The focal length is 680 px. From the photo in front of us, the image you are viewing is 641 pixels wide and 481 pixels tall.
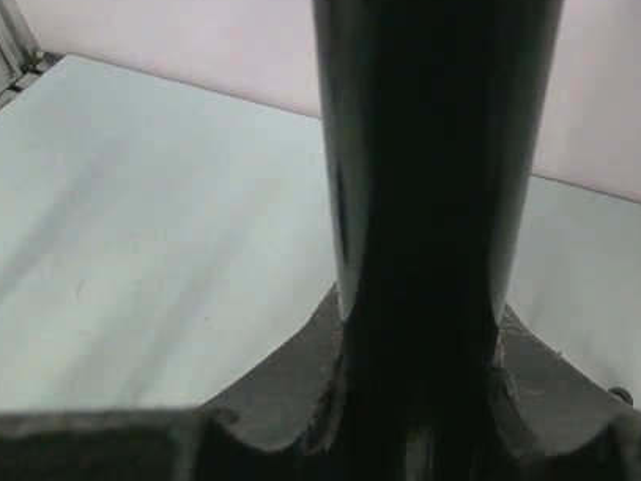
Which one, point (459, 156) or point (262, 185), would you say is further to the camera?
point (262, 185)

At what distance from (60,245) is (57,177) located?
0.260 feet

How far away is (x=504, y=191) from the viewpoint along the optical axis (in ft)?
0.22

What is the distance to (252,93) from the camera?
655 millimetres

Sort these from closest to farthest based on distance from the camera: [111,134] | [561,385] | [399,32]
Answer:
1. [399,32]
2. [561,385]
3. [111,134]

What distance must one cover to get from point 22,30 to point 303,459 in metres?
0.79

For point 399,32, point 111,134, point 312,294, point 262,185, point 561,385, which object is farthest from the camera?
point 111,134

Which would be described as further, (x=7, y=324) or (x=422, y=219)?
(x=7, y=324)

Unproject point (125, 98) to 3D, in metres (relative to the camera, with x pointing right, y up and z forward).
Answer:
(-0.183, 0.137, 0.683)

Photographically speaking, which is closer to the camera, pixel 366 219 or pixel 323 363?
pixel 366 219

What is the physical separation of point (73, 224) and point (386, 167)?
55.9cm

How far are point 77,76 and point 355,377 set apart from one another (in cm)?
69.2

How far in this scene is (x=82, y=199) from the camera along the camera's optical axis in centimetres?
60.2

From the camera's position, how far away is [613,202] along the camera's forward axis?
530 millimetres

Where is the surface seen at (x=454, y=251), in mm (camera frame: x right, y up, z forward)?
(14, -1, 71)

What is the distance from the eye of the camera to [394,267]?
74mm

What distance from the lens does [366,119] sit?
0.204ft

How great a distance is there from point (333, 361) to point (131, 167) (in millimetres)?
554

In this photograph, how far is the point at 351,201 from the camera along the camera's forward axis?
71 millimetres

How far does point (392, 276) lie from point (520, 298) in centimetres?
43.6

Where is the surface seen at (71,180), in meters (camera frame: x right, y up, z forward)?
(-0.208, 0.052, 0.618)

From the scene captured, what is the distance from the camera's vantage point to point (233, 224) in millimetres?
565

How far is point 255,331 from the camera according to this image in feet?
1.64
